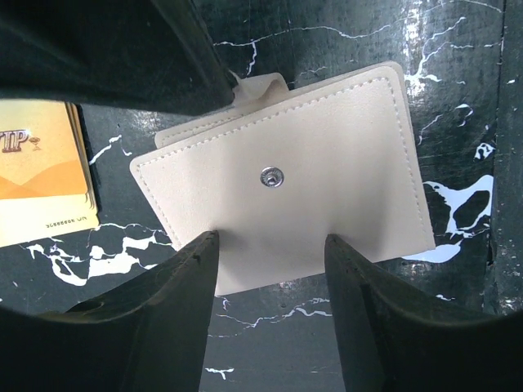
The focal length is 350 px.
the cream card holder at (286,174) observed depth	5.3 inches
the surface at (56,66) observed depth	2.6 inches
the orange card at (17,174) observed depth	6.7 inches
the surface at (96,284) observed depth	7.5 inches
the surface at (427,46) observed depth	5.0 inches
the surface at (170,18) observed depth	2.5 inches
